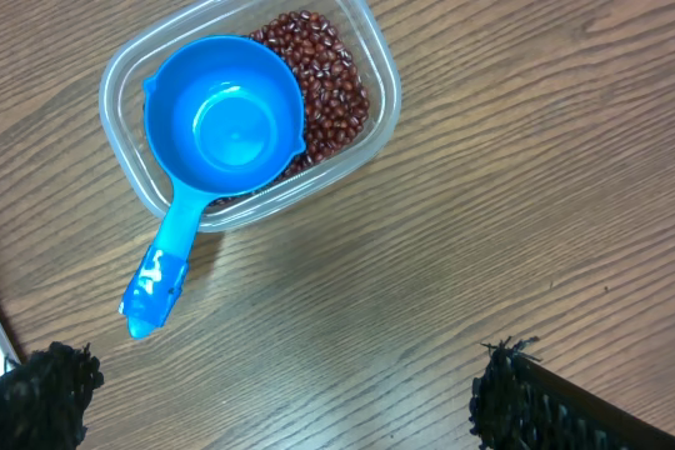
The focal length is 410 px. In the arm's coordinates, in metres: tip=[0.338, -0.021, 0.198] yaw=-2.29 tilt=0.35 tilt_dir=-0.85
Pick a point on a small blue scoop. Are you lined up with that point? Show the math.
Small blue scoop: at (223, 106)
Spot straight below the gripper: (277, 248)
Error right in the image: about -0.035 m
Error up in the image: about 0.097 m
Image right, in the arm's axes = (cos(yaw), sin(yaw)) = (cos(-2.29), sin(-2.29)) = (-0.659, -0.752)
Image up, in the arm's axes = (-sin(yaw), cos(yaw)) = (0.752, -0.659)
Move = error right * image right + error up * image up = -0.035 * (-0.659, -0.752) + 0.097 * (0.752, -0.659) = (0.096, -0.038) m
Goal = tip + move = (0.338, -0.021) + (0.096, -0.038) = (0.434, -0.059) m
Distance to move = sqrt(0.096^2 + (-0.038)^2) = 0.103 m
Lined up (within 0.02 m)? 0.103 >= 0.02, so no
